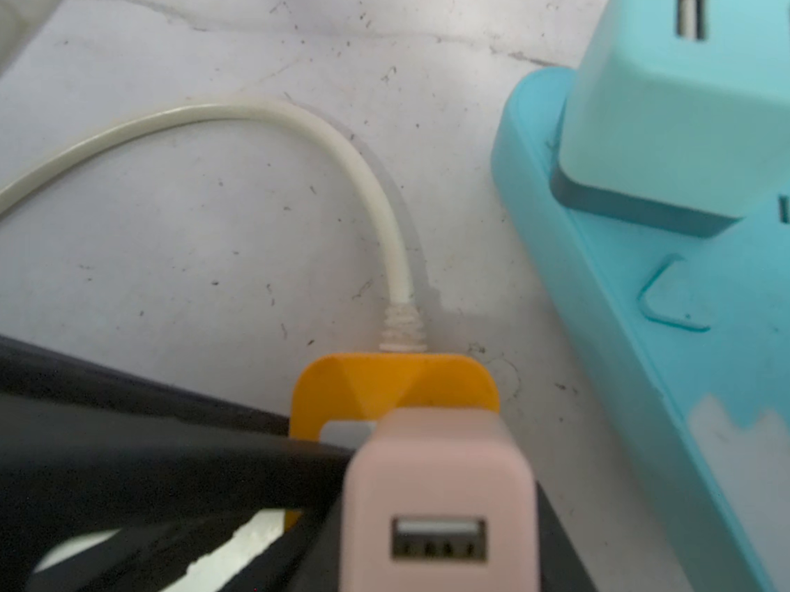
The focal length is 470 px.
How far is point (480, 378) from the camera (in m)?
0.11
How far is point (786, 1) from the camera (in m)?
0.07
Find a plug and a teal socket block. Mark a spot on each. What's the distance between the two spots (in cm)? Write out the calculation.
Plug: at (441, 572), depth ≈ 5.8 cm
Teal socket block: at (724, 79), depth ≈ 7.0 cm
Gap across the image ≈ 7.4 cm
Depth gap = 7.0 - 5.8 = 1.2 cm
Total distance = √(gap across the image² + depth gap²) = √(7.4² + 1.2²) = 7.5 cm
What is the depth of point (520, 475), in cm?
6.1
